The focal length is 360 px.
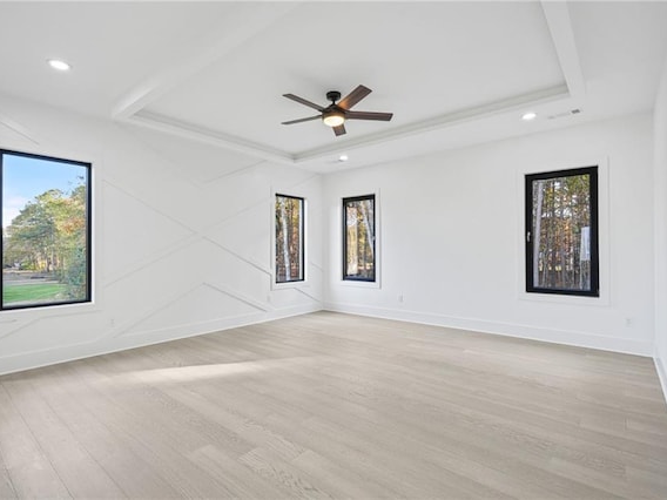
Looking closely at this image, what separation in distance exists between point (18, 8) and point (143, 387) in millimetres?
2934

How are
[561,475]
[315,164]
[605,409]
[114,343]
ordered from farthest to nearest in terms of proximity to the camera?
[315,164] → [114,343] → [605,409] → [561,475]

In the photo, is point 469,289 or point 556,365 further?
point 469,289

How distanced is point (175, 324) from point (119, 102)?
278 cm

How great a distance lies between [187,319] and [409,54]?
422cm

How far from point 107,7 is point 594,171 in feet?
16.7

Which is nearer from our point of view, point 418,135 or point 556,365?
point 556,365

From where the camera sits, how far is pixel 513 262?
194 inches

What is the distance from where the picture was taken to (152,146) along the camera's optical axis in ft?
15.3

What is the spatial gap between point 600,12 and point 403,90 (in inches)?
64.6

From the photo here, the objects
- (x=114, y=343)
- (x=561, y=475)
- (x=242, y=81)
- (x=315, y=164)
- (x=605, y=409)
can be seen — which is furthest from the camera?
(x=315, y=164)

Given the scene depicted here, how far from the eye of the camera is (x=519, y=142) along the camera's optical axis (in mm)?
4880

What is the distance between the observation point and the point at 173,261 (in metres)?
4.86

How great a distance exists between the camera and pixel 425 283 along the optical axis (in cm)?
579

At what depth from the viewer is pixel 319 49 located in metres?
2.88

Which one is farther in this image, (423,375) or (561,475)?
(423,375)

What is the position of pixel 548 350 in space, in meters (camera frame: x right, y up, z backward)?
(2.52, -1.18, -4.27)

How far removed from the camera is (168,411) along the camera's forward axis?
270 cm

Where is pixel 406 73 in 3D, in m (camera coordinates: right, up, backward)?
(0.67, 1.61, -3.30)

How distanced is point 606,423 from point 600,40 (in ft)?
9.08

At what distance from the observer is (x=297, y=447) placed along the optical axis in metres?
2.22

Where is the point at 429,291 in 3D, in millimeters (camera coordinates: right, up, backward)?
(1512, -659, -5749)

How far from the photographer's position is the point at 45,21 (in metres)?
2.51
